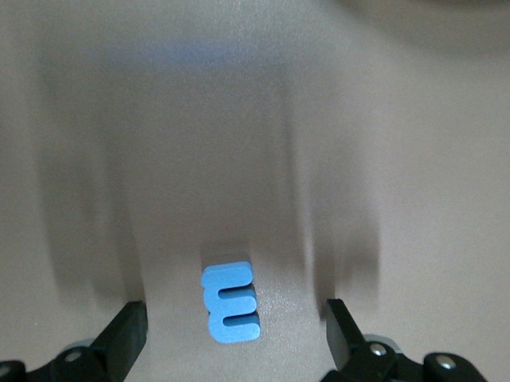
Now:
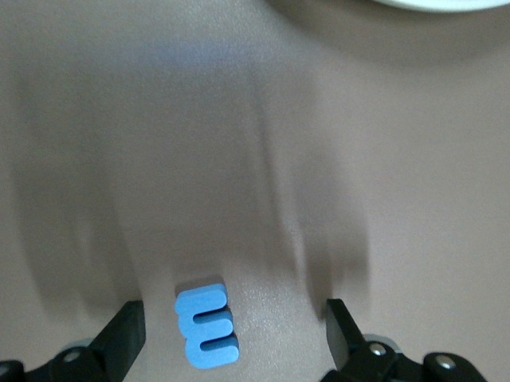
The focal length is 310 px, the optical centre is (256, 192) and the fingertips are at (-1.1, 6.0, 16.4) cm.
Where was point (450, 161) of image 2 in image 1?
[488, 157]
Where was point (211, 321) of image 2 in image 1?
[236, 297]
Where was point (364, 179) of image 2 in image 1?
[390, 174]
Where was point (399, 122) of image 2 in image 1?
[438, 114]
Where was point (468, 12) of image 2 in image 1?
out of view
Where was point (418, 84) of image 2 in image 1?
[465, 73]
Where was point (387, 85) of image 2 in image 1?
[432, 73]
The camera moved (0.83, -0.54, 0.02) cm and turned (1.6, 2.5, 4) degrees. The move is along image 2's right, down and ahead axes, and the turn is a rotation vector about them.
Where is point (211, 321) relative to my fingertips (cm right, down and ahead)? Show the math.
Match in image 1: (236, 297)
Lens distortion: small
With the camera's turn undone = (236, 297) rotated by (-1.6, -2.5, -4) degrees = (230, 309)
Shift in x = 230 - 211 = 19 px
Pixels from centre = 230 - 256 = -26 px
Depth = (focal length × move right - pixels from centre × move ahead) / shift = (310 × 0.83 - (-26) × 0.02) / 19 = (257.3 - (-0.52)) / 19 = 257.82 / 19 = 13.6 cm
Right of the camera = (x - centre x) × depth / focal length = (211 - 256) × 13.6 / 310 = -2.0 cm
Down from the camera = (y - centre y) × depth / focal length = (321 - 192) × 13.6 / 310 = 5.7 cm
From the fingertips = (right, down, depth) - fingertips = (-2.0, 5.7, 13.6) - (-1.1, 6.0, 16.4) = (-0.9, -0.3, -2.8) cm
Would closing now pinch that exact spot? maybe
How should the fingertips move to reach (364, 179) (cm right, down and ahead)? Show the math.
Match in image 1: (390, 174)
Lens distortion: small
With the camera's turn undone = (390, 174) rotated by (-1.6, -2.5, -4) degrees = (373, 174)
Shift in x = 373 - 364 = 9 px, too small to triangulate
Depth by eye ≈ 14.9 cm
Right of the camera = (x - centre x) × depth / focal length = (364 - 256) × 14.9 / 310 = 5.2 cm
Down from the camera = (y - centre y) × depth / focal length = (179 - 192) × 14.9 / 310 = -0.6 cm
From the fingertips = (right, down, depth) - fingertips = (5.2, -0.6, 14.9) - (-1.1, 6.0, 16.4) = (6.3, -6.6, -1.5) cm
Would closing now pinch that exact spot? no
